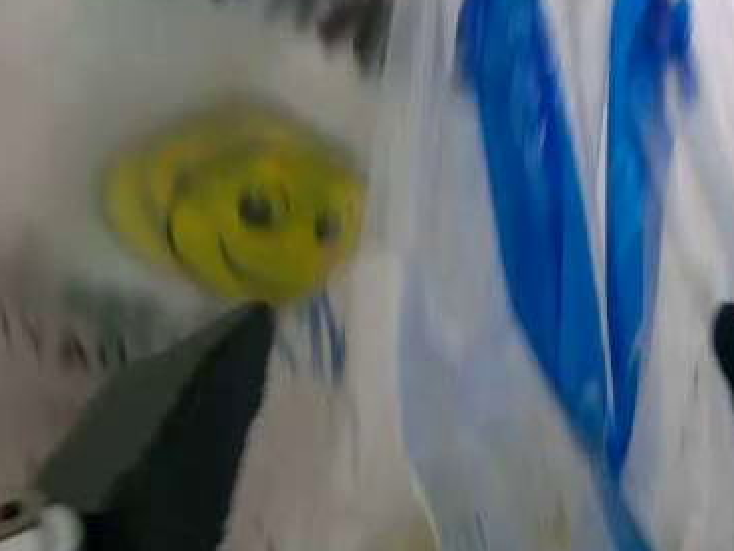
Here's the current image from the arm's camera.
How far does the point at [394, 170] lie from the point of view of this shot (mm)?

Somewhere near 324mm.

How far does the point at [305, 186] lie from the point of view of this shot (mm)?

Somewhere near 306mm.

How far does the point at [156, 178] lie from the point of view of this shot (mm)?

Somewhere near 280mm.

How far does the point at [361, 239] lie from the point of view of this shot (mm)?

Somewhere near 328mm.

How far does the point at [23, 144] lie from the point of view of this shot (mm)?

Somewhere near 261mm.

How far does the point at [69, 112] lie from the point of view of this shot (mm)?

Somewhere near 258mm.

